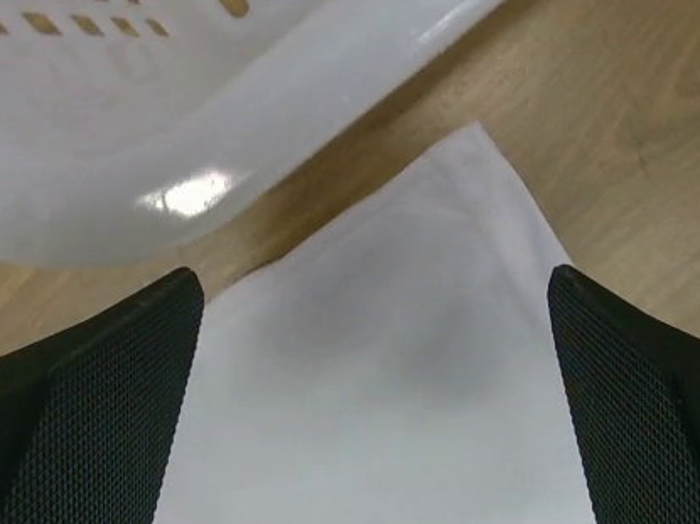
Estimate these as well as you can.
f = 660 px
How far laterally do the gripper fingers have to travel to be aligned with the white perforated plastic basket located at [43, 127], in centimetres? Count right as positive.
-4.4
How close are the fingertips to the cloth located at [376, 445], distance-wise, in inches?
2.8
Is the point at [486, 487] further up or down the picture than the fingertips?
down
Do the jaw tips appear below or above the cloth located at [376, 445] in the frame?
above
